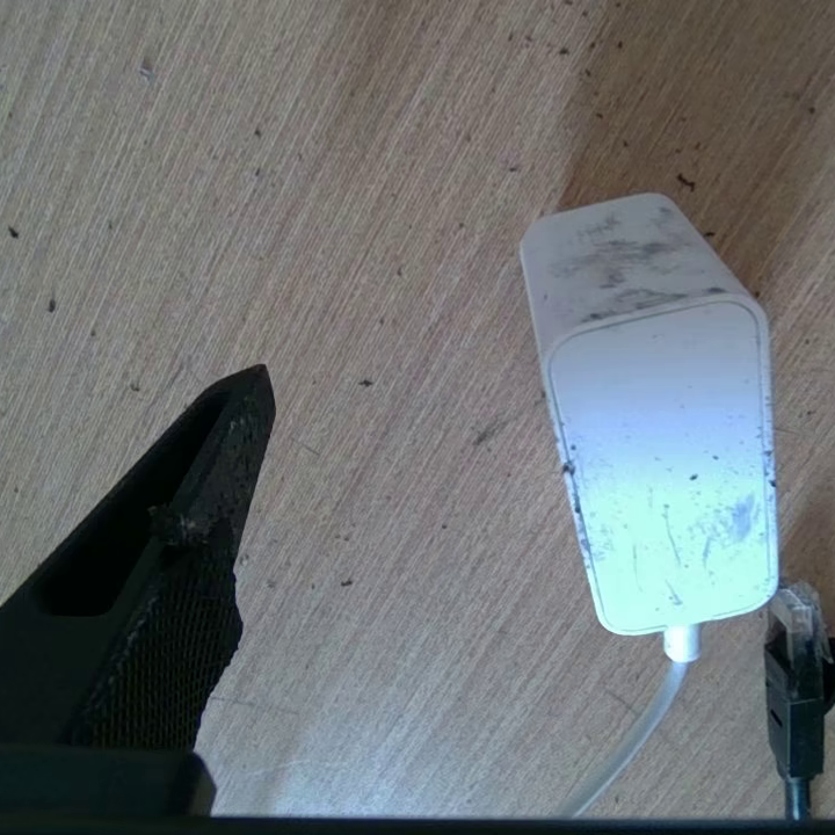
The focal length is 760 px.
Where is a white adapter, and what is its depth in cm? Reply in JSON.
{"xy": [665, 452], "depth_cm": 9.8}
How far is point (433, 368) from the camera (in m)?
0.152
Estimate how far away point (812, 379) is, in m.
0.149
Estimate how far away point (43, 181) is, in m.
0.146
